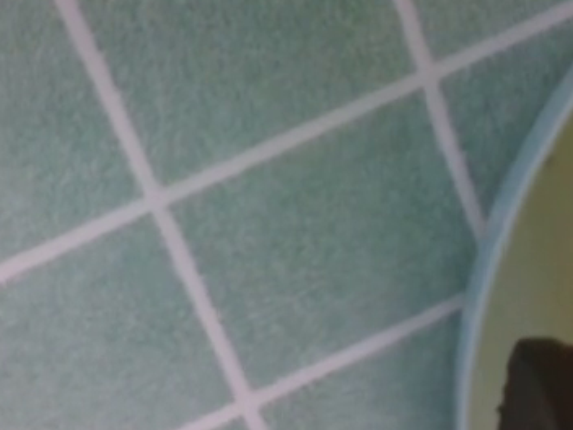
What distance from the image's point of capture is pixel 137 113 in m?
0.141

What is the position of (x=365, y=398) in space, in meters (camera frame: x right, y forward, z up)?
(0.013, 0.162, -0.029)

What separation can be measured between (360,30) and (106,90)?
0.038 meters

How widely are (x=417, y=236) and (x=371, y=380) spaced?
0.081 ft

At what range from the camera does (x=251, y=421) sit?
15.8 centimetres

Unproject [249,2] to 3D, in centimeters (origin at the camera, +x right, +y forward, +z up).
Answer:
(-0.5, 14.1, 3.1)

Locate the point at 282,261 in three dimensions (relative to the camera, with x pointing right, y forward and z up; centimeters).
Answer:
(-0.1, 15.2, -0.7)

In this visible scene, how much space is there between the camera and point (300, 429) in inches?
6.30

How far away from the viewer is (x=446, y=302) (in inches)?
6.32

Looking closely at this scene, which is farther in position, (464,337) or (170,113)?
(464,337)

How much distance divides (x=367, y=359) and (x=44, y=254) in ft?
0.178

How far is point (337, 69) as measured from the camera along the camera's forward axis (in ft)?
0.481

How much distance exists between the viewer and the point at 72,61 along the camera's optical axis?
0.450 feet

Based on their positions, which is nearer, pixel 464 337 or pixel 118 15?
pixel 118 15

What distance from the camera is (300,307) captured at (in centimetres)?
15.5

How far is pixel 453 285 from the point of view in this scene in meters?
0.160

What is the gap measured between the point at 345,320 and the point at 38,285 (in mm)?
48

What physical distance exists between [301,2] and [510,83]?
0.035 metres

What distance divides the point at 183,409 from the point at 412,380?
1.47 inches

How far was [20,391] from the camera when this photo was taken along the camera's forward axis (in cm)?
14.8
